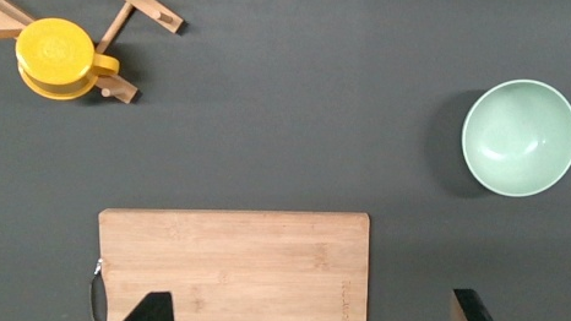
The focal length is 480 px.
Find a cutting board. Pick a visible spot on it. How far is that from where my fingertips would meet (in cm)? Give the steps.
Where the fingertips would meet: at (314, 320), depth ≈ 16.4 cm
Cutting board: at (268, 286), depth ≈ 59.6 cm
Ahead = object depth - fingertip depth = 59.6 - 16.4 = 43.2 cm
Right of the fingertips ≈ -8.4 cm
Down from the fingertips ≈ 12.0 cm
Distance = √(ahead² + right² + down²) = √(43.2² + (-8.4)² + 12.0²) = 45.6 cm
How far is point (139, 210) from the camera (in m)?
0.587
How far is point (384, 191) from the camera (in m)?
0.596
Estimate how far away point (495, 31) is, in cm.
57.6
